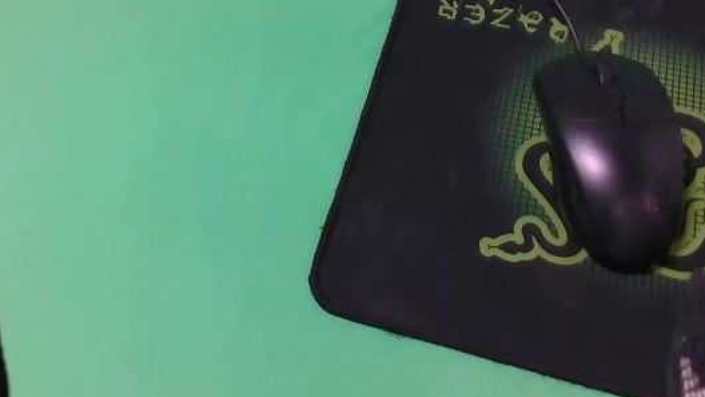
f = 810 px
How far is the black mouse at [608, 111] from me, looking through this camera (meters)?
Approximately 0.373 meters

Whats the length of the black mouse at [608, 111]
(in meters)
Approximately 0.110 meters

